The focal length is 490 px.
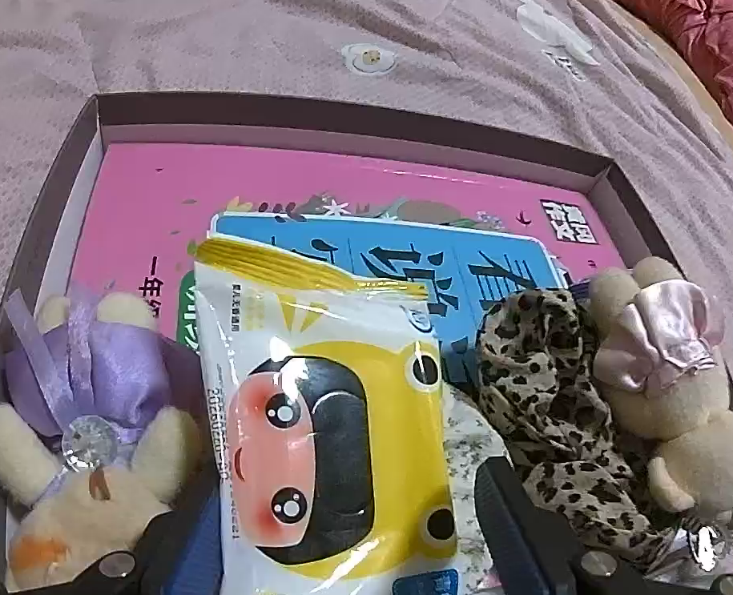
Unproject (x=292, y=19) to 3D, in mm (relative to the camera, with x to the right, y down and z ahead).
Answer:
(-50, -196, 303)

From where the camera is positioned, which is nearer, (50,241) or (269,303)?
(269,303)

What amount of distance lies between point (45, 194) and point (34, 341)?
75 mm

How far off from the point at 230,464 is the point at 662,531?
0.452 feet

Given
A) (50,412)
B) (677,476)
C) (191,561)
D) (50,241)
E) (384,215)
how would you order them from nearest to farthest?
(191,561)
(50,412)
(677,476)
(50,241)
(384,215)

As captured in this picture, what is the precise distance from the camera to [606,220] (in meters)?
0.280

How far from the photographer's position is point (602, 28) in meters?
0.484

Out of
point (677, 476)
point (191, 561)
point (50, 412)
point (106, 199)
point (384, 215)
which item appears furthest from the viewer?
point (384, 215)

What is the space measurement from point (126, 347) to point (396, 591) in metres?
0.096

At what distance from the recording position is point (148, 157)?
21.3cm

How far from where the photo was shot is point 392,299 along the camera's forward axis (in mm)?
139

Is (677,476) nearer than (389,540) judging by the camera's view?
No

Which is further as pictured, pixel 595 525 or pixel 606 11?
pixel 606 11

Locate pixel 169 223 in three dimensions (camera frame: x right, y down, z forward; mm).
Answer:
(-83, -32, 196)

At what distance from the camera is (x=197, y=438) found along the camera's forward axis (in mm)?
121

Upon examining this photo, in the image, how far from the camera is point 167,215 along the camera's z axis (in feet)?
0.650

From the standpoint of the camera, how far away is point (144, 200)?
199mm

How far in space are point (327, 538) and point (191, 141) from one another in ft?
0.637

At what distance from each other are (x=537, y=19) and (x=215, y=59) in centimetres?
34.4

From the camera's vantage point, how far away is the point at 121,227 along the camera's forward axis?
0.618 feet

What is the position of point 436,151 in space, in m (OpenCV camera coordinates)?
(0.038, -0.080, 0.259)

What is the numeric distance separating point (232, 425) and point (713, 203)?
0.433 meters

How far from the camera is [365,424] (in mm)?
120
